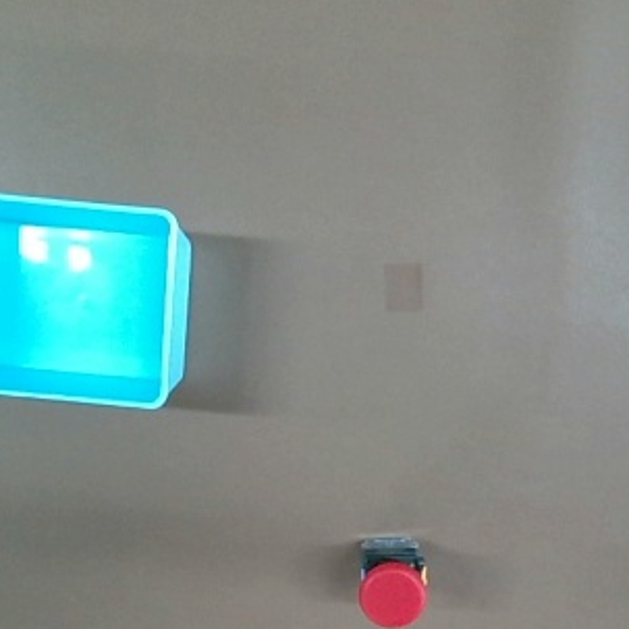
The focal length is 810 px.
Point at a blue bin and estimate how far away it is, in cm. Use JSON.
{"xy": [36, 297], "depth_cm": 50.4}
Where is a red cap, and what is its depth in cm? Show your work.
Location: (395, 586)
Opposite edges: (360, 594), (426, 594)
Span in pixels = 426 - 360 = 66 px
Actual span ≈ 3.8 cm
Depth = focal length * actual span / span in pixels = 810 * 3.8 / 66 = 46.6 cm
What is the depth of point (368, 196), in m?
0.503
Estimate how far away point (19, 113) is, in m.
0.490
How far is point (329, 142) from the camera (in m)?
0.498
